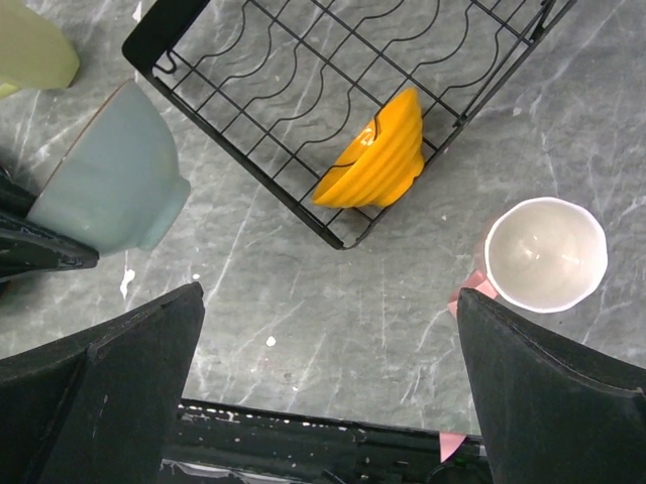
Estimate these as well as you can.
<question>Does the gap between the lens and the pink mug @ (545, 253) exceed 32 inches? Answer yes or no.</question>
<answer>No</answer>
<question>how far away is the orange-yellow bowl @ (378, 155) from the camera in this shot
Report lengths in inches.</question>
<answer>12.8</answer>
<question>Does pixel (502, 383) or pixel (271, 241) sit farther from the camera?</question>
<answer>pixel (271, 241)</answer>
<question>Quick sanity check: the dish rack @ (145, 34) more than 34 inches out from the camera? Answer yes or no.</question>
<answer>No</answer>
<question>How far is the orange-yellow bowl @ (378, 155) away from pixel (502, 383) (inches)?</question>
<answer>9.5</answer>
